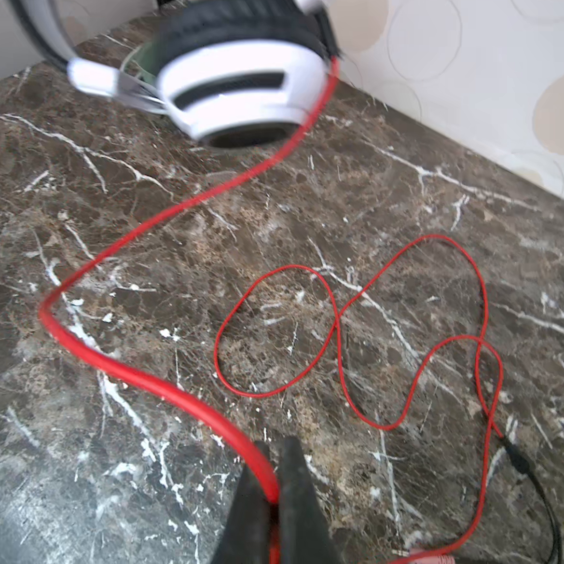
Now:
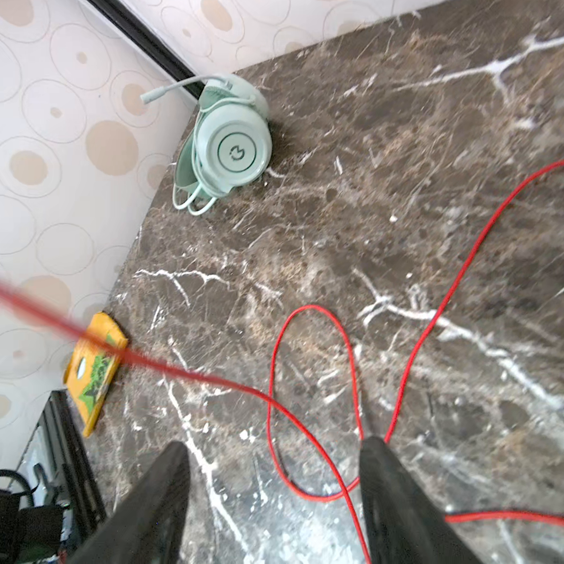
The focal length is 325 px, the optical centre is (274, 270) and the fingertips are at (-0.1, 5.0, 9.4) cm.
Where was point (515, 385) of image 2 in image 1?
[397, 341]
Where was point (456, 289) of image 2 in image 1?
[376, 279]
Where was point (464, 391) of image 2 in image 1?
[370, 338]
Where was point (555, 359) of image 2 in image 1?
[418, 332]
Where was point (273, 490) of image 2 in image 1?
[194, 384]
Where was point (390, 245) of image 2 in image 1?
[340, 235]
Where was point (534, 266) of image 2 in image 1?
[418, 283]
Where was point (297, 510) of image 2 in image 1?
[218, 401]
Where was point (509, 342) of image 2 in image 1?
[398, 318]
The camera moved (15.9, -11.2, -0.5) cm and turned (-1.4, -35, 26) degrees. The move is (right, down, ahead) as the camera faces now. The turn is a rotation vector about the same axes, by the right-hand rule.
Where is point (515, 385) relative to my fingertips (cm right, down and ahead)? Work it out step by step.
Same point in image 1: (397, 341)
Lens distortion: small
With the camera's turn undone = (397, 341) rotated by (1.4, 35, -26) degrees = (780, 209)
Parallax in x = 780 - 515 = 265 px
Pixels from centre = 780 - 274 = 506 px
Depth = (focal length × move right - pixels from centre × move ahead) / parallax = (325 × 15.9 - 506 × (-0.5)) / 265 = (5167.5 - (-253)) / 265 = 5420.5 / 265 = 20.5 cm
Right of the camera ≈ 15.2 cm
Down from the camera ≈ 6.8 cm
From the fingertips = (right, down, depth) - fingertips = (15.2, 6.8, 20.5) - (-0.1, 5.0, 9.4) = (15.3, 1.8, 11.1) cm
Between the fingers? no
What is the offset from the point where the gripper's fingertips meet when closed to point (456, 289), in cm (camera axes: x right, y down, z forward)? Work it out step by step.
Same point in image 1: (376, 279)
Lens distortion: small
With the camera's turn undone = (376, 279) rotated by (1.4, 35, -26) degrees = (672, 141)
Parallax in x = 672 - 456 = 216 px
Pixels from centre = 672 - 274 = 398 px
Depth = (focal length × move right - pixels from centre × move ahead) / parallax = (325 × 15.9 - 398 × (-0.5)) / 216 = (5167.5 - (-199)) / 216 = 5366.5 / 216 = 24.8 cm
Right of the camera = (x - centre x) × depth / focal length = (456 - 274) × 24.8 / 325 = 13.9 cm
Down from the camera = (y - centre y) × depth / focal length = (289 - 270) × 24.8 / 325 = 1.4 cm
From the fingertips = (right, down, depth) - fingertips = (13.9, 1.4, 24.8) - (-0.1, 5.0, 9.4) = (14.0, -3.6, 15.4) cm
Between the fingers? no
